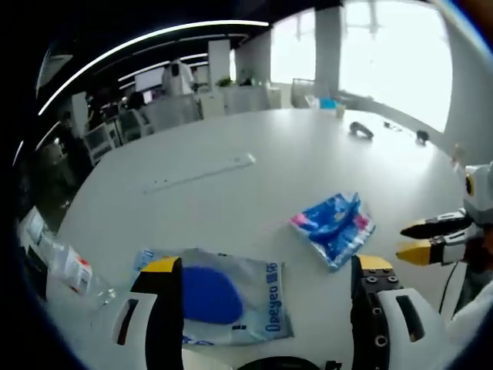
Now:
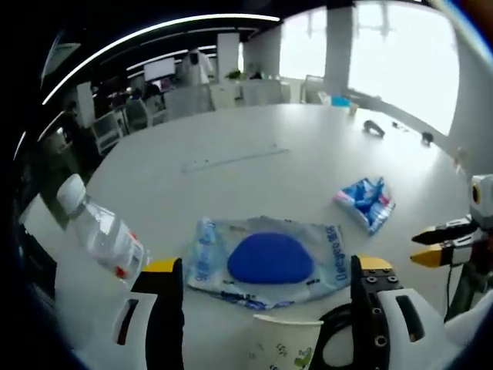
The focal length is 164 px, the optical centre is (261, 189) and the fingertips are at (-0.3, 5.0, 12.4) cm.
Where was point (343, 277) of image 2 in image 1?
[275, 329]
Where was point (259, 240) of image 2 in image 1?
[188, 274]
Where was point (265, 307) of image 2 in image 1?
[188, 341]
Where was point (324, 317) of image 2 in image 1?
[247, 366]
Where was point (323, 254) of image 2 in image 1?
[258, 297]
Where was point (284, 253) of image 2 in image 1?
[211, 291]
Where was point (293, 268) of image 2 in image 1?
[221, 309]
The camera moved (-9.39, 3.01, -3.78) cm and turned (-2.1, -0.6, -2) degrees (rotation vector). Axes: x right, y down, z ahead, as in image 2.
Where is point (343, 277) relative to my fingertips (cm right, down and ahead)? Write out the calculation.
In image 1: (275, 329)
Lens distortion: too large to triangulate
Depth by eye ≈ 16.9 cm
Right of the camera ≈ 10.5 cm
Down from the camera ≈ 11.3 cm
Offset = (right, down, depth) − fingertips = (10.5, 11.3, 16.9) − (-0.3, 5.0, 12.4) = (10.8, 6.3, 4.5) cm
Between the fingers? no
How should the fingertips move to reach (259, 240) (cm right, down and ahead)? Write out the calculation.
In image 1: (188, 274)
Lens distortion: too large to triangulate
Depth by eye ≈ 22.2 cm
Right of the camera ≈ -0.4 cm
Down from the camera ≈ 7.1 cm
Offset = (right, down, depth) − fingertips = (-0.4, 7.1, 22.2) − (-0.3, 5.0, 12.4) = (-0.1, 2.1, 9.8) cm
Between the fingers? no
